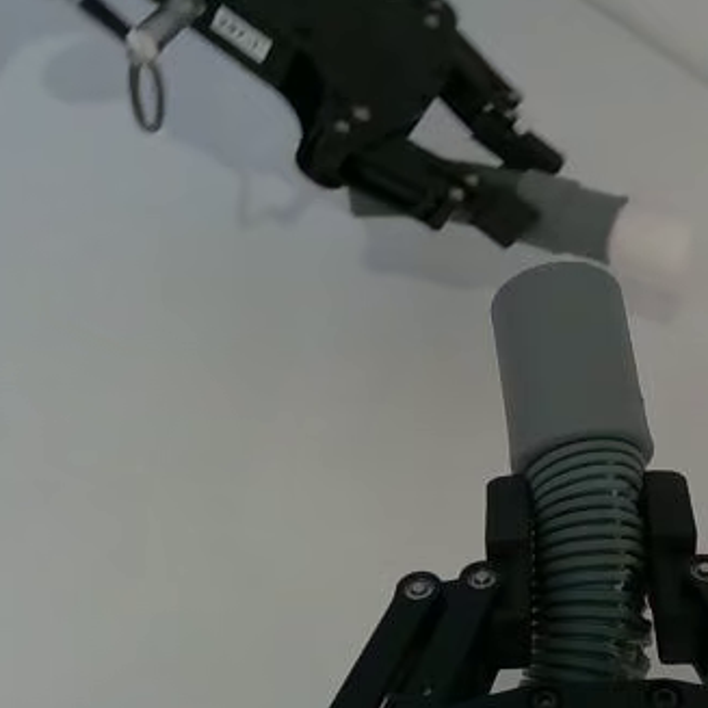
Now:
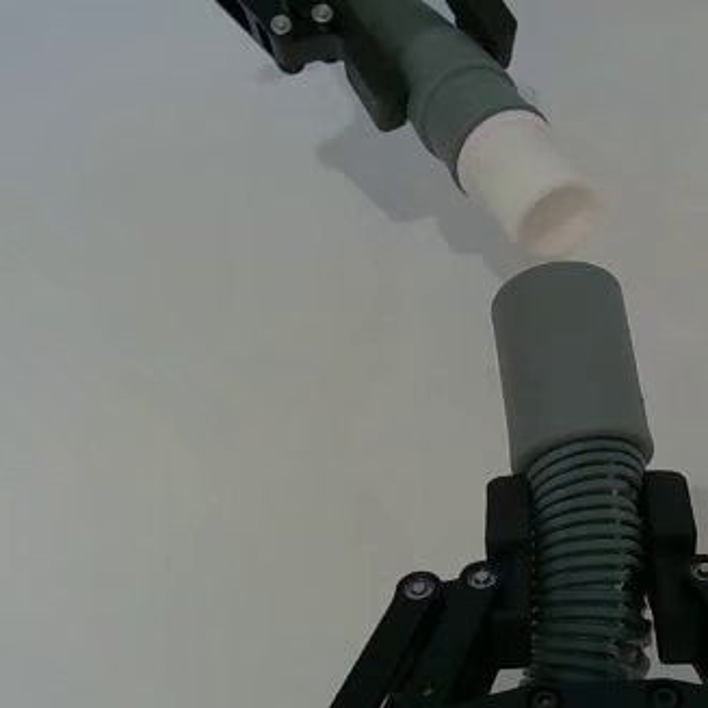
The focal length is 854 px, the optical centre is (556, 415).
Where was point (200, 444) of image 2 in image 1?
[93, 530]
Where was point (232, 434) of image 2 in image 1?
[126, 516]
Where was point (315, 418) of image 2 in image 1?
[209, 493]
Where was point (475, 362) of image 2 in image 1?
[364, 425]
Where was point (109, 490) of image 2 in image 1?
[0, 584]
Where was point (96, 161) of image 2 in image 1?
out of view
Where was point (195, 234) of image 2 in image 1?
[80, 326]
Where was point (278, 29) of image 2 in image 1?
moved
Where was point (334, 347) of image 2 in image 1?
[225, 423]
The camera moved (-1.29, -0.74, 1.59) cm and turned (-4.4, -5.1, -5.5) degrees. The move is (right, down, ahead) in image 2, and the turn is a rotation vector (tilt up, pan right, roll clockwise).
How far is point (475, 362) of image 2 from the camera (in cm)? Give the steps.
Match in image 1: (364, 425)
Lens distortion: small
Without the rotation = (364, 425) rotated by (4.4, 5.1, 5.5) degrees = (445, 345)
Shift in x = 445 - 475 = -30 px
Pixels from centre = 445 - 556 = -111 px
Depth = (focal length · move right - pixels from centre · move ahead) / shift = (854 · (-1.29) - (-111) · 1.59) / (-30) = (-1101.66 - (-176.49)) / (-30) = -925.17 / (-30) = 30.8 cm
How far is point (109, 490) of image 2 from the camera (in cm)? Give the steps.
Match in image 1: (0, 584)
Lens distortion: too large to triangulate
Depth by eye ≈ 27.8 cm
